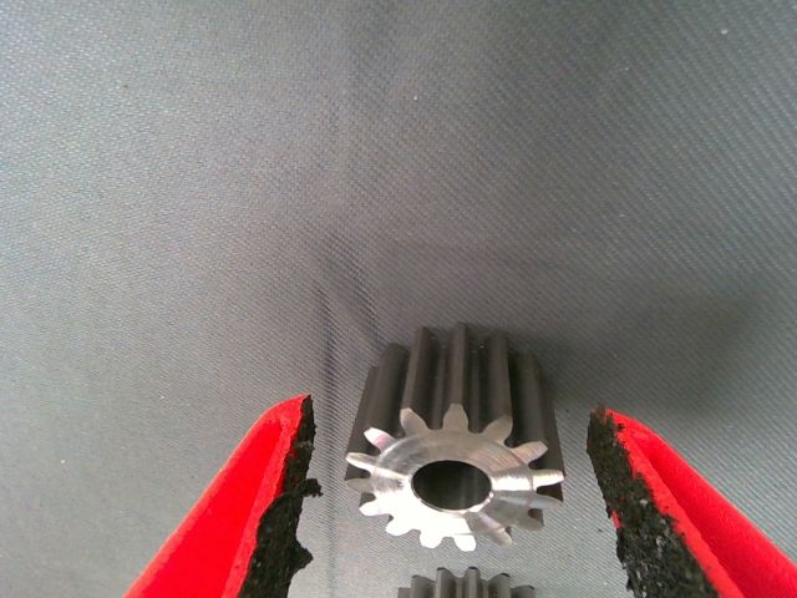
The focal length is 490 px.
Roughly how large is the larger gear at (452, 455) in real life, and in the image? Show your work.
Physical size ≈ 4.3 cm
Opposite edges: (434, 335), (466, 549)
Size in the image = √((466 - 434)² + (549 - 335)²) = 216 px
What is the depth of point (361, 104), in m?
0.084
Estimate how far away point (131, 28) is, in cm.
8.1
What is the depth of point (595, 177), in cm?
8.6
